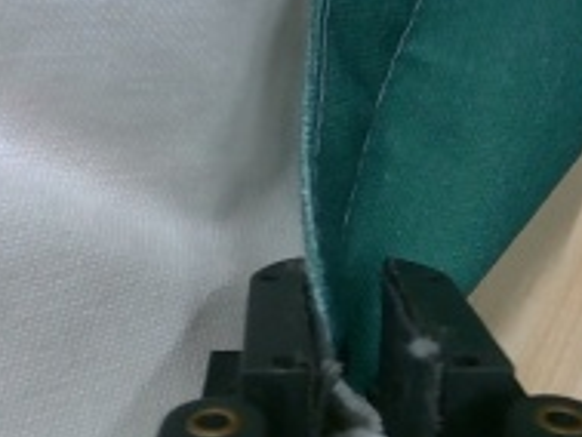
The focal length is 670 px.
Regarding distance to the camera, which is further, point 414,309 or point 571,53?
point 571,53

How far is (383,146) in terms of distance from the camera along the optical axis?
157mm

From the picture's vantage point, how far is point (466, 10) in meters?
0.167

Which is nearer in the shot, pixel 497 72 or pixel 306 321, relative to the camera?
pixel 306 321

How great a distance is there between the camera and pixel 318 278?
0.111 m

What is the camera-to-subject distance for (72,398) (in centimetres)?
13.2

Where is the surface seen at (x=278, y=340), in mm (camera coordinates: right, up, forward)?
(-2, -16, 85)

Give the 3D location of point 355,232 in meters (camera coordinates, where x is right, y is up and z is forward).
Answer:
(0.014, -0.003, 0.141)

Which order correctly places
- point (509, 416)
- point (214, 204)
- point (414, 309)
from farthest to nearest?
point (214, 204) → point (414, 309) → point (509, 416)

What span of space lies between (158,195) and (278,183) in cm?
3.1

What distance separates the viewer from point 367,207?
0.147 metres

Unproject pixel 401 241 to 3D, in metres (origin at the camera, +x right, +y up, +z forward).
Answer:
(0.024, -0.005, 0.146)

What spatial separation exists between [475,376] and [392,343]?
0.069 ft

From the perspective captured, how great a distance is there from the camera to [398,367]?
0.298ft

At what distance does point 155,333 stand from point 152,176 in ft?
0.117

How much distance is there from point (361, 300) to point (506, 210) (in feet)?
0.176

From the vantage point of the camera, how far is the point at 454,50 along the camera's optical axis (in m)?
0.165

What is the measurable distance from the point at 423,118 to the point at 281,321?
0.086m

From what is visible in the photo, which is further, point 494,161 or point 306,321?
point 494,161

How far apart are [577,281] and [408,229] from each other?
0.040 metres

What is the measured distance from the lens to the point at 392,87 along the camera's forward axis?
0.163 metres

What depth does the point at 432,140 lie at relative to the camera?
159 millimetres

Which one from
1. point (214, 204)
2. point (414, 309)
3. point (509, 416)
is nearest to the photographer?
point (509, 416)
